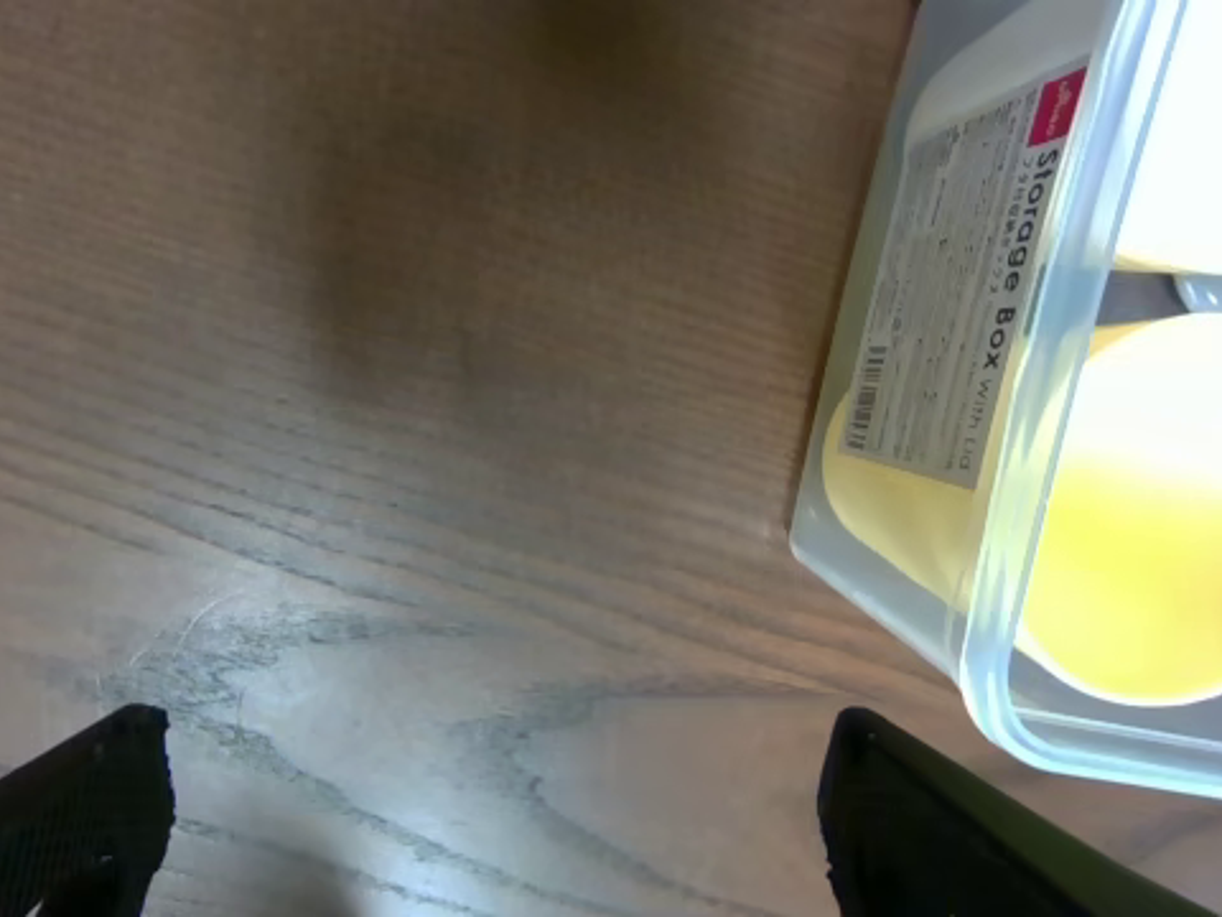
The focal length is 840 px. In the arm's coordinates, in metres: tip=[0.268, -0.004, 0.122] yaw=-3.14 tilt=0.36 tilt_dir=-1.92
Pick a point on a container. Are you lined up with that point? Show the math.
Container: pixel (1047, 497)
Going straight down, the gripper lands at: (434, 530)
Error right in the image ≈ 0.099 m
Error up in the image ≈ 0.025 m
Image right, in the arm's axes = (cos(yaw), sin(yaw)) = (cos(-3.14), sin(-3.14)) = (-1.000, -0.002)
Image up, in the arm's axes = (-sin(yaw), cos(yaw)) = (0.002, -1.000)
Move = error right × image right + error up × image up = 0.099 × (-1.000, -0.002) + 0.025 × (0.002, -1.000) = (-0.099, -0.025) m
Goal = tip + move = (0.268, -0.004) + (-0.099, -0.025) = (0.169, -0.029) m
Length of the move = √((-0.099)² + (-0.025)²) = 0.102 m
Lined up (within 0.02 m)? 0.102 ≥ 0.02, so no
